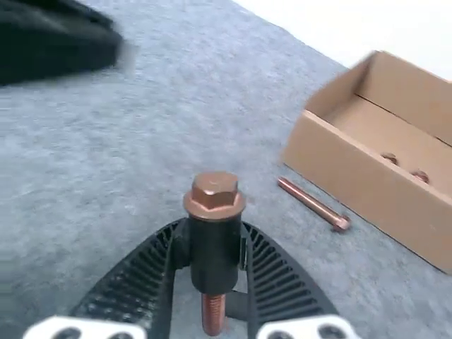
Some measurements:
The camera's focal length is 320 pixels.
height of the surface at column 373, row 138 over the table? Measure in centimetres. about 0.0 centimetres
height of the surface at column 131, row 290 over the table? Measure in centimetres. about 15.0 centimetres
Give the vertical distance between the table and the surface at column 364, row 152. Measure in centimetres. about 6.7 centimetres
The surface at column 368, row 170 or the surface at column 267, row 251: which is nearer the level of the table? the surface at column 368, row 170
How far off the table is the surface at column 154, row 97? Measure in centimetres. about 0.0 centimetres
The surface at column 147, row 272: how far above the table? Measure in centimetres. about 14.6 centimetres
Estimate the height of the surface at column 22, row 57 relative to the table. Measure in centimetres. about 19.0 centimetres
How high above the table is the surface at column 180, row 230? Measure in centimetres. about 13.6 centimetres
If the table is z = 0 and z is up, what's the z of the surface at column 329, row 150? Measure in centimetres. about 4.8 centimetres
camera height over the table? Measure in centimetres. about 24.0 centimetres
